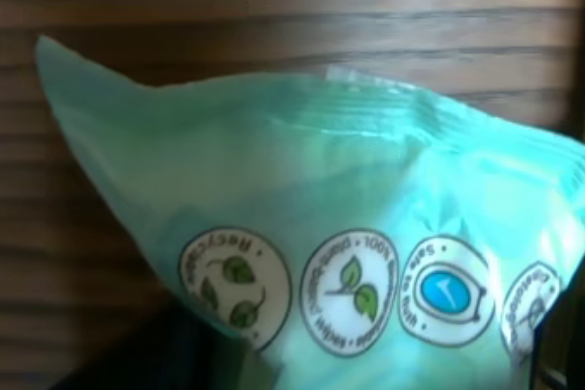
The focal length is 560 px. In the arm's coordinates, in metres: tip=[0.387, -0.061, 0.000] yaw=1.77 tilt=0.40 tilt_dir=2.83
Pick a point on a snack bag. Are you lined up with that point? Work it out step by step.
Snack bag: pixel (354, 218)
Spot straight below the gripper: (372, 325)
Gap right in the picture ≈ -0.006 m
Gap up in the picture ≈ 0.024 m
Picture right, in the arm's axes = (cos(yaw), sin(yaw)) = (cos(1.77), sin(1.77)) = (-0.198, 0.980)
Picture up, in the arm's axes = (-sin(yaw), cos(yaw)) = (-0.980, -0.198)
Move = gap right * picture right + gap up * picture up = -0.006 * (-0.198, 0.980) + 0.024 * (-0.980, -0.198) = (-0.022, -0.011) m
New position = tip + move = (0.387, -0.061) + (-0.022, -0.011) = (0.365, -0.072) m
Distance to move = sqrt((-0.022)^2 + (-0.011)^2) = 0.025 m
Lined up (within 0.02 m)? 0.025 >= 0.02, so no
